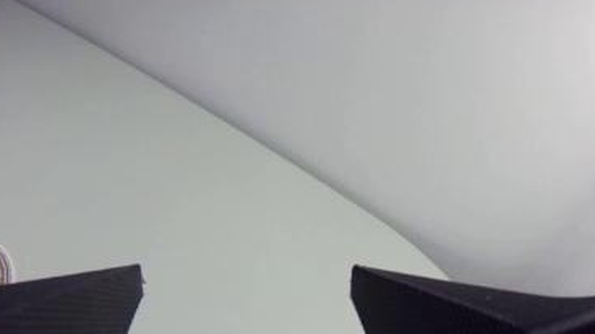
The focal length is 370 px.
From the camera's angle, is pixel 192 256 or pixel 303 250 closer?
pixel 192 256

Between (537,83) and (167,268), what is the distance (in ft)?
2.182

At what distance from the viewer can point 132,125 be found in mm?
557

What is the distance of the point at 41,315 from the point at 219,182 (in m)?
0.511

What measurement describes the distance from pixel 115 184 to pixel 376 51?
46.8 centimetres

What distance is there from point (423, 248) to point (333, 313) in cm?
37.5

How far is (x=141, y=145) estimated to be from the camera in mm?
532

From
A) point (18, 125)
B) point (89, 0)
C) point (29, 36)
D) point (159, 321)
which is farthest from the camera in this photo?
point (89, 0)

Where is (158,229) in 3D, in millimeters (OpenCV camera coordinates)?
(-169, 76, 423)

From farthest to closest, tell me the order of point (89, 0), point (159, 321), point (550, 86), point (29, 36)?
point (89, 0) > point (29, 36) > point (550, 86) > point (159, 321)

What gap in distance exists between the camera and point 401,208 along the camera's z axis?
28.82 inches

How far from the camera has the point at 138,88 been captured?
65.4 centimetres

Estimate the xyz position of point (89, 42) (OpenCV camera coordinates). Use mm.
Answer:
(-458, -287, 704)

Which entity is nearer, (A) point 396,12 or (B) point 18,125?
(B) point 18,125

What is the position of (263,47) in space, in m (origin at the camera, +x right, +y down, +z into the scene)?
(-0.059, -0.219, 0.652)

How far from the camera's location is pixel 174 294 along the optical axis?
36.5 centimetres

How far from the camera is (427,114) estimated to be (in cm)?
63.7

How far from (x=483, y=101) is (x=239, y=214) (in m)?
0.468

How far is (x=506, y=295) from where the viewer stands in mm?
67

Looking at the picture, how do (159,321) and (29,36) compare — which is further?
(29,36)

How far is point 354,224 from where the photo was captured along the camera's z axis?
66.7 centimetres

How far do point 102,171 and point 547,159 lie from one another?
0.774 m

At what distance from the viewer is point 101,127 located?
51.3 cm
